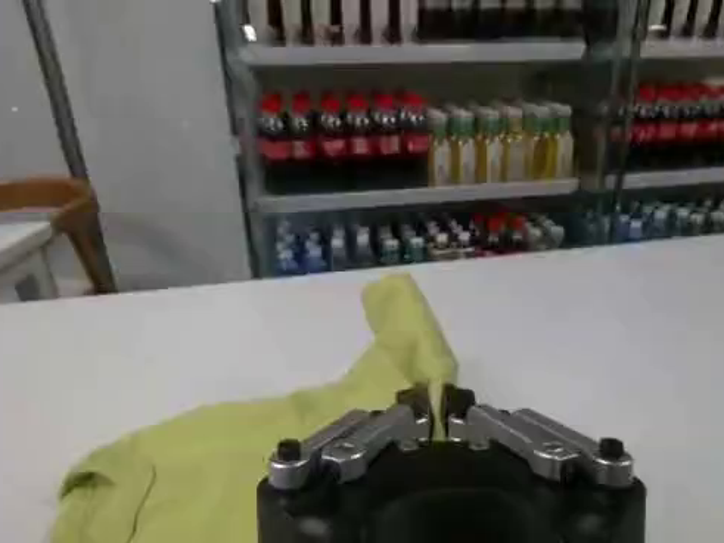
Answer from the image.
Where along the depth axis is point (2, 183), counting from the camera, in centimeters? About 152.9 cm
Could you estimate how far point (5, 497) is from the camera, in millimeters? About 310 mm
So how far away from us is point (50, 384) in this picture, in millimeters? About 424 mm
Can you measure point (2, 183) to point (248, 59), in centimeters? About 89.8 cm
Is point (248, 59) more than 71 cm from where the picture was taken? Yes
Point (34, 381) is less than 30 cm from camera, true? No
